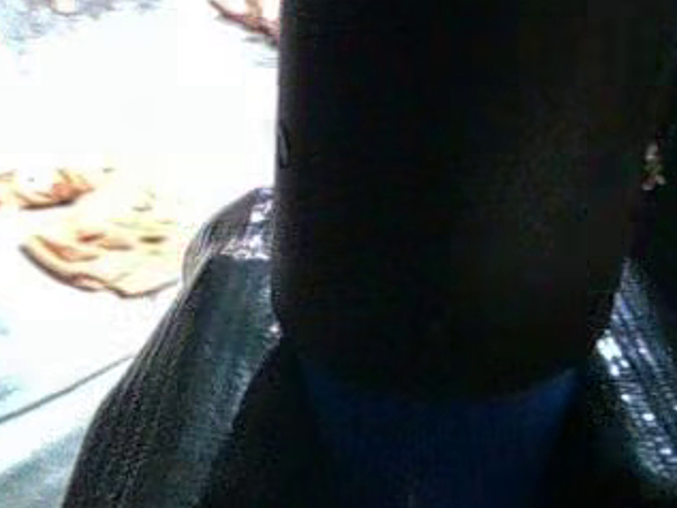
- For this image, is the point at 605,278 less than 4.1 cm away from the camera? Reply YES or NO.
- NO
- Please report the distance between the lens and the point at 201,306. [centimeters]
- 6.8 cm
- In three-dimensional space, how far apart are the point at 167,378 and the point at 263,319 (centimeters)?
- 0.8 cm
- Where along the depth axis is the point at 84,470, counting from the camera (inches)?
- 2.4 in
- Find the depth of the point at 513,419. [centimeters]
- 6.2 cm
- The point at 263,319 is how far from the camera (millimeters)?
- 66 mm
